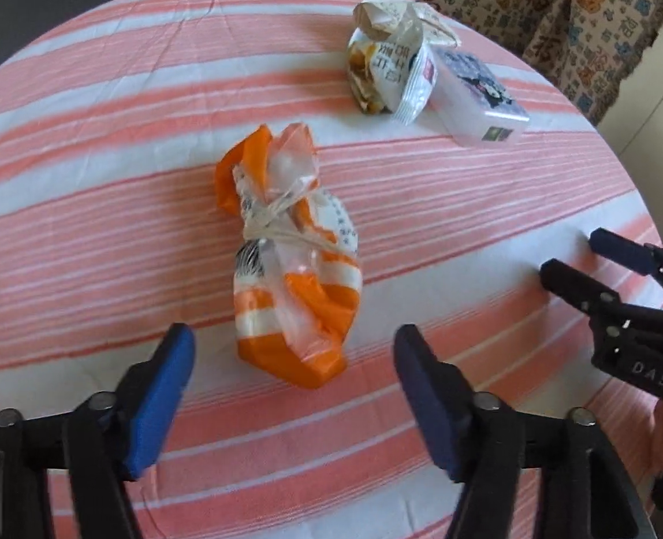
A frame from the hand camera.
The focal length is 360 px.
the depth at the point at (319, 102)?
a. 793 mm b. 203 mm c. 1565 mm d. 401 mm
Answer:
b
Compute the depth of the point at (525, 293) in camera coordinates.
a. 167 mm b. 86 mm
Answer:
a
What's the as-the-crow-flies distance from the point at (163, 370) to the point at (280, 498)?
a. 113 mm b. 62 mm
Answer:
b
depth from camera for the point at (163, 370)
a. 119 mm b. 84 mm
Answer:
b
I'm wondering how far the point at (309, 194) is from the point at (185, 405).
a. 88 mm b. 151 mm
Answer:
a
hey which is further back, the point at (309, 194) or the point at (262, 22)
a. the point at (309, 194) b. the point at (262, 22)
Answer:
b
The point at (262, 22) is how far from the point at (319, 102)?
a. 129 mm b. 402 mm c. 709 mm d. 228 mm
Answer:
a
